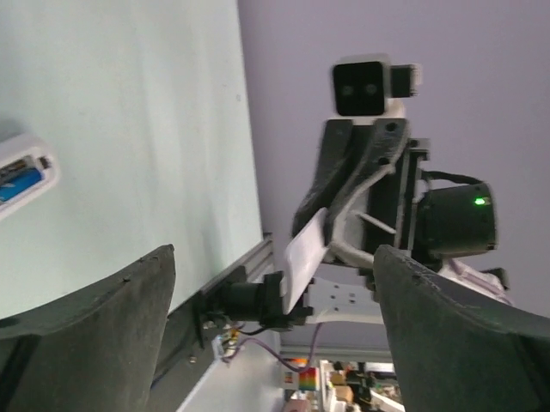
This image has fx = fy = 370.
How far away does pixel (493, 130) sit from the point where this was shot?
approximately 74.5 cm

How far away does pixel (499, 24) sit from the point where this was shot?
approximately 71.4 cm

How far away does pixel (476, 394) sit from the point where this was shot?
approximately 7.3 cm

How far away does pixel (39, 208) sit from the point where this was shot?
approximately 30.0 cm

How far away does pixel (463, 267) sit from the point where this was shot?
approximately 43.2 cm

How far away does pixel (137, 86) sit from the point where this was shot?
approximately 43.5 cm

